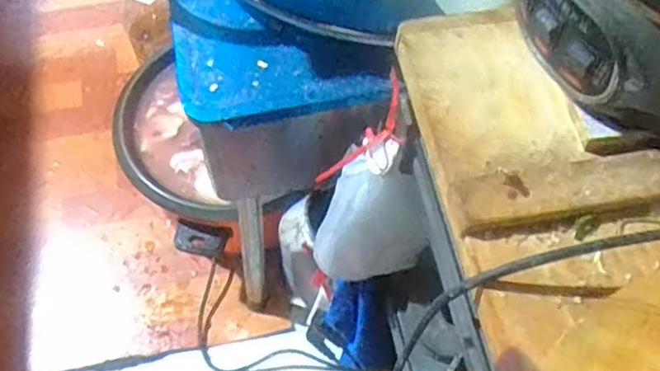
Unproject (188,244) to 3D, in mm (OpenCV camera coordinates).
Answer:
(-223, 93, 1020)

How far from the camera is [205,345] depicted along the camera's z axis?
3.581ft

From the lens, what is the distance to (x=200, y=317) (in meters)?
1.098

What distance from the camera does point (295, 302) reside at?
1101 mm

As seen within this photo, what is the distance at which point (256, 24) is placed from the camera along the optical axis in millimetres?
666

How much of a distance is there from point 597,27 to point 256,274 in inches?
28.01

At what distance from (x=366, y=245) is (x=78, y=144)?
0.787 meters

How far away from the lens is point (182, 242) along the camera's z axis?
3.328 feet

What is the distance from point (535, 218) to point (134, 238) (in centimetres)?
86.6

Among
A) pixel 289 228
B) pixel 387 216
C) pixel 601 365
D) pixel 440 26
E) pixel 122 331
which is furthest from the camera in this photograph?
pixel 122 331

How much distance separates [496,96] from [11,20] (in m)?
1.166

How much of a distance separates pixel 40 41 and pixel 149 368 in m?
0.688

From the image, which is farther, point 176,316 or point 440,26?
point 176,316

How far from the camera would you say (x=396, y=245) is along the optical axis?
0.649 metres

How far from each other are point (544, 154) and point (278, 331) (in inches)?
28.39

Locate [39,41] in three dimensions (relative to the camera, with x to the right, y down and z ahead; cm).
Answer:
(-58.0, -28.7, 129.0)

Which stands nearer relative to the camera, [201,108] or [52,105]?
[201,108]

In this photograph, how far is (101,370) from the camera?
42.33 inches

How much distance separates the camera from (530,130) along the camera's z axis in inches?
18.70

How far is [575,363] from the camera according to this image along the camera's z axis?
1.227 ft

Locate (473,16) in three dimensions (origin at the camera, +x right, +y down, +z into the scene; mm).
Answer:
(117, -138, 525)

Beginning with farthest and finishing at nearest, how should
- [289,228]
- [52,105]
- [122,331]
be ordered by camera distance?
1. [52,105]
2. [122,331]
3. [289,228]
